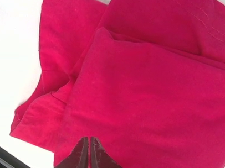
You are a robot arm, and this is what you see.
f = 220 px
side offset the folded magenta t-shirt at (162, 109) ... right by 7.8 centimetres
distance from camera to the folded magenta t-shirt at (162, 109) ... 23.1 centimetres
